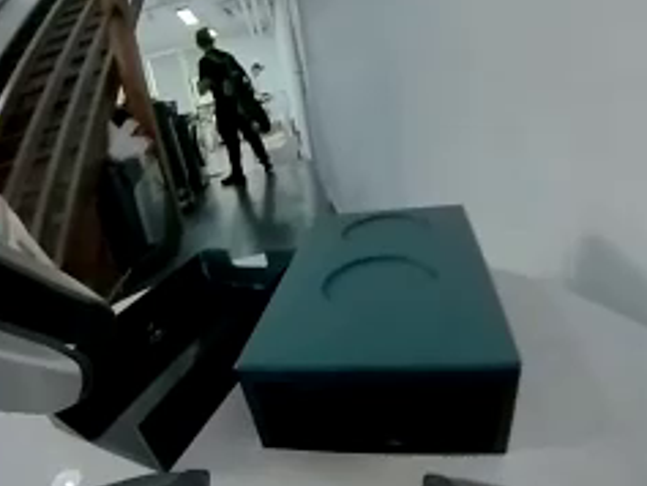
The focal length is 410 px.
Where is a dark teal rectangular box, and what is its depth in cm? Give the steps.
Location: (383, 345)
Edges: (257, 329), (509, 329)
Size in the image = 509 - 257 = 252 px
Real size: about 14.5 cm
Distance from the camera = focal length * real size / size in the image = 410 * 14.5 / 252 = 23.6 cm
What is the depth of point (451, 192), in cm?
77.6
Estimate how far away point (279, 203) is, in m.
3.255
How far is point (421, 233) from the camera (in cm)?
34.3
